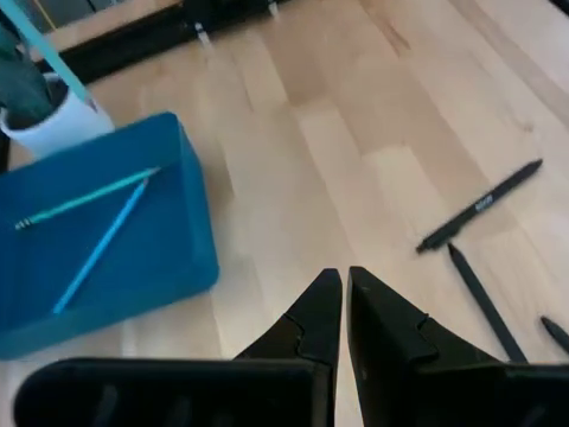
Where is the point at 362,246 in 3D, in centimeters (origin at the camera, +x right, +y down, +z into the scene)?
(7.2, 3.0, 35.1)

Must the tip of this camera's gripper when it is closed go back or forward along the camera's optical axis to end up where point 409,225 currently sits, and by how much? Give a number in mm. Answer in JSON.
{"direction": "forward", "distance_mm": 239}

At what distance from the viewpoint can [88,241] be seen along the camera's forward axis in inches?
17.17

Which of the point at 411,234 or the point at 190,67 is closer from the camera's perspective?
the point at 411,234

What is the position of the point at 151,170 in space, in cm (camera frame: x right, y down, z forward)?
(-15.4, -5.0, 45.6)

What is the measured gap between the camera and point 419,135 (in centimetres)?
39.1

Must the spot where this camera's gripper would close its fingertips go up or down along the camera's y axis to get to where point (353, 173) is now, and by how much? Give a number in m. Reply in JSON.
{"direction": "up", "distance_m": 0.061}

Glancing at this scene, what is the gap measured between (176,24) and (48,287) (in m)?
0.401

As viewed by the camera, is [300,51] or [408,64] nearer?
[408,64]

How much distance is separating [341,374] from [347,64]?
35.3 cm

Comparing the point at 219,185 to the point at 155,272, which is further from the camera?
the point at 219,185

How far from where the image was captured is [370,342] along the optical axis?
0.248 feet

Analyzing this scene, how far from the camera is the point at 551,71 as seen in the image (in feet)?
1.267

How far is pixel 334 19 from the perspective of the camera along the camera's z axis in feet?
1.685

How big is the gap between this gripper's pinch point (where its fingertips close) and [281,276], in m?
0.253

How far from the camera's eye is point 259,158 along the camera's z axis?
43.2 centimetres

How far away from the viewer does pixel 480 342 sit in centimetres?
28.6

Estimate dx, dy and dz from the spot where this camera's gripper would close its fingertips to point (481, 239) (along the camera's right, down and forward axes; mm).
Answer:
(156, 2, 215)

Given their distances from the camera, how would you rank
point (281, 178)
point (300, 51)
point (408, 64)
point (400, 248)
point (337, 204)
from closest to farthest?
point (400, 248), point (337, 204), point (281, 178), point (408, 64), point (300, 51)

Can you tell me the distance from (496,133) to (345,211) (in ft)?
0.558

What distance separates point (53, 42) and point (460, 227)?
0.687m

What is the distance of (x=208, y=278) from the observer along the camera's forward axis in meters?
0.355

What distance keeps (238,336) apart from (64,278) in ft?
0.698

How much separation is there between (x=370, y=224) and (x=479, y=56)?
243 millimetres

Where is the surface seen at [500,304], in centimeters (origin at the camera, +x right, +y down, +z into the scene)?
(17.4, 7.3, 29.5)

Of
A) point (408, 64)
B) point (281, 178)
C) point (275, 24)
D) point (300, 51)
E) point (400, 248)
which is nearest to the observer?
point (400, 248)

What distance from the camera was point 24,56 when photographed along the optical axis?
0.400 m
